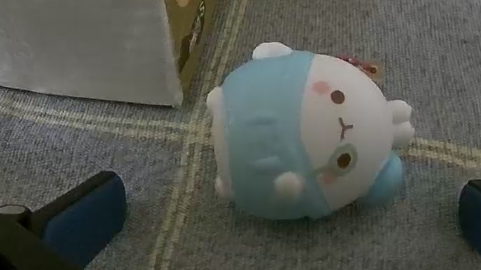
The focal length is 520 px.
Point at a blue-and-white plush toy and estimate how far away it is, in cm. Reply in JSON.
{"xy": [311, 135], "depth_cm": 12.5}
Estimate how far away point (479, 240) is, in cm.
12.2
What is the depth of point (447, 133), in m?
0.173
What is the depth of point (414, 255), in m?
0.143
